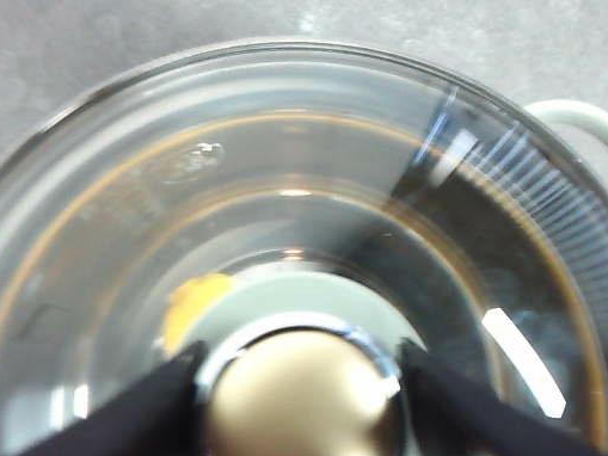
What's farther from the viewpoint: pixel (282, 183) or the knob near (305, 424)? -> pixel (282, 183)
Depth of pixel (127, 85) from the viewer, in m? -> 0.166
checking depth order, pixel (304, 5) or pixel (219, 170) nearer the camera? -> pixel (219, 170)
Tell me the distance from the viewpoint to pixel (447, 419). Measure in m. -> 0.100
